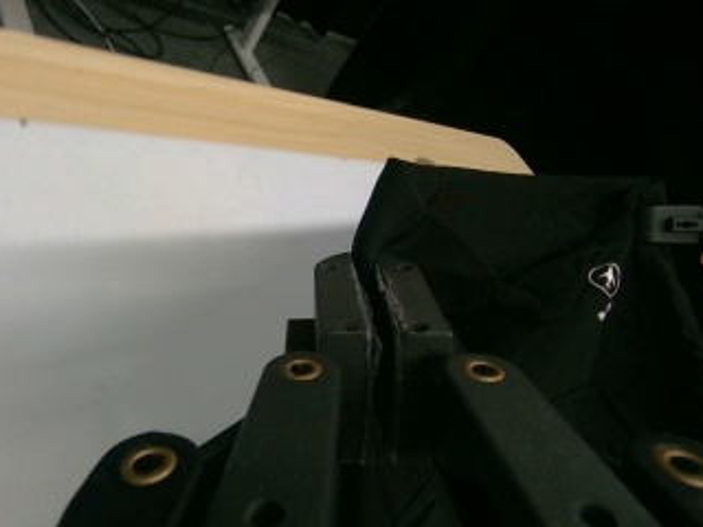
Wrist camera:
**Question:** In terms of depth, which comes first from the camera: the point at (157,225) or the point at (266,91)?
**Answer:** The point at (157,225)

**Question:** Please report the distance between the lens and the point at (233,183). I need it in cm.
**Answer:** ~26.3 centimetres

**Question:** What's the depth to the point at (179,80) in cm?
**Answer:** ~31.5 centimetres

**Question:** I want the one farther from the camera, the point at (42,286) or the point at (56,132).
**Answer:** The point at (56,132)

